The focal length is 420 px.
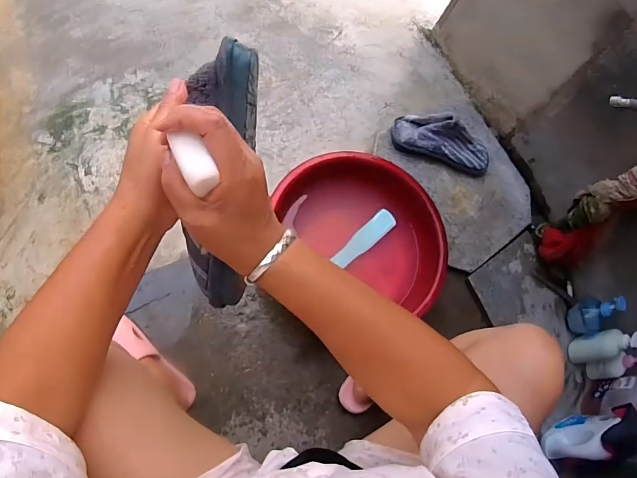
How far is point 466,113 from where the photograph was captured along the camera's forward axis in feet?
3.645

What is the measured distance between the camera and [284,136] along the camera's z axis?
1017mm

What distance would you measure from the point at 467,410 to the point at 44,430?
313 mm

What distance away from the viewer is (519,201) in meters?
1.051

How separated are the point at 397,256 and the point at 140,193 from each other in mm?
695

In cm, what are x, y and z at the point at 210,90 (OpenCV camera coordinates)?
(-9.2, -13.2, 34.6)

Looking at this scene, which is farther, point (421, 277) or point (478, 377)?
point (421, 277)

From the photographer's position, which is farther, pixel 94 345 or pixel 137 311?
pixel 137 311

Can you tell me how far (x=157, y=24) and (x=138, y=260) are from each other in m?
0.951

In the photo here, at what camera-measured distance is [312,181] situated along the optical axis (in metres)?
0.826

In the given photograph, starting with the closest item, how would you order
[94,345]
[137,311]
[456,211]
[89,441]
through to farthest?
[94,345]
[89,441]
[137,311]
[456,211]

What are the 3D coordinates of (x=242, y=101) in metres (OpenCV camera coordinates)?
(-0.066, -0.125, 0.364)

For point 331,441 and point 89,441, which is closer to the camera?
point 89,441

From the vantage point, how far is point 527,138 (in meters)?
1.023

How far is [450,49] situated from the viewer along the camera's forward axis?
1129mm

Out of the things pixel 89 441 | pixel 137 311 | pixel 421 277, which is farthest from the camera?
pixel 421 277

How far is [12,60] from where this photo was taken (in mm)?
877

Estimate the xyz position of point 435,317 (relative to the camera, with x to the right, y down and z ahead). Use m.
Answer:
(0.262, 0.170, 0.891)

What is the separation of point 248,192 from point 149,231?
0.340 ft

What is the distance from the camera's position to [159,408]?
392mm

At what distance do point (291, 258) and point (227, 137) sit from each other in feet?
0.348

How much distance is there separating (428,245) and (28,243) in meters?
0.908

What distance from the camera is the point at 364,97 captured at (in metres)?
1.096
